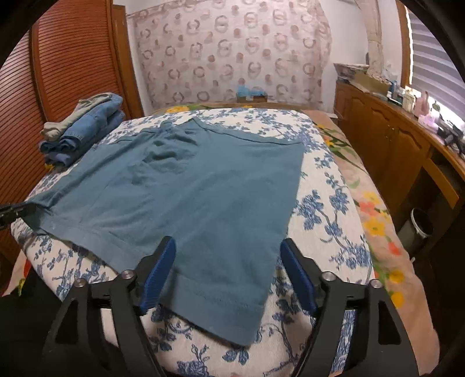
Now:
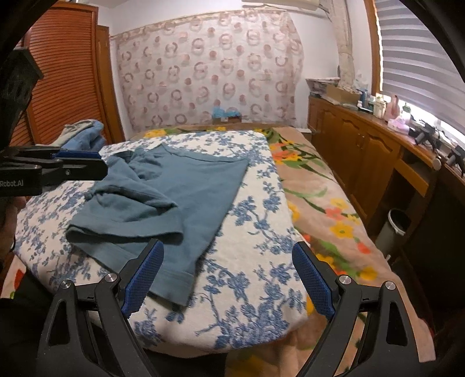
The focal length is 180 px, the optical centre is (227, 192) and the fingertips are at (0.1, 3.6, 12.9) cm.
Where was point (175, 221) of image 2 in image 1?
[225, 220]
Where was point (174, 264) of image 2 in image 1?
[234, 288]
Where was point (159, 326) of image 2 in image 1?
[213, 367]
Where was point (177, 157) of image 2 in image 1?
[216, 134]
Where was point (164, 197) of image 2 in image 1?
[206, 184]
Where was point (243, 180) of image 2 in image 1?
[302, 169]
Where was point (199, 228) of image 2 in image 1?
[261, 232]
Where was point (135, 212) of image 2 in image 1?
[168, 204]
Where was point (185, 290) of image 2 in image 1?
[252, 324]
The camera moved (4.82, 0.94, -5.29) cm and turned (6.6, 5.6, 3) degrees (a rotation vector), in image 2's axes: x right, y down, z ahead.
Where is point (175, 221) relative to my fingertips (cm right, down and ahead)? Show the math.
Match in image 1: (225, 220)
Lens distortion: too large to triangulate
Depth by eye ≈ 20.0 cm
Right of the camera ≈ -6.1 cm
Down from the camera ≈ 3.4 cm
From the fingertips = (right, down, depth) - fingertips = (-6.1, 3.4, 20.0) - (0.1, 3.6, 12.9) = (-6.2, -0.2, 7.1) cm
Would closing now pinch that exact spot? no
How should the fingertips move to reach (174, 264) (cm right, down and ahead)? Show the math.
Match in image 1: (234, 288)
Lens distortion: large, but it has little effect on this depth
With the camera's turn undone = (234, 288) rotated by (-6.6, -5.6, -3) degrees = (222, 316)
Parallax in y = 316 - 264 = 52 px
Pixels from centre = 316 - 192 = 124 px
Depth = (focal length * move down - pixels from centre * move ahead) / parallax = (180 * 0.94 - 124 * (-5.29)) / 52 = (169.2 - (-655.96)) / 52 = 825.16 / 52 = 15.9 cm
Right of the camera ≈ -5.1 cm
Down from the camera ≈ 7.1 cm
From the fingertips = (right, down, depth) - fingertips = (-5.1, 7.1, 15.9) - (0.1, 3.6, 12.9) = (-5.2, 3.5, 3.0) cm
Would closing now pinch that exact spot? no
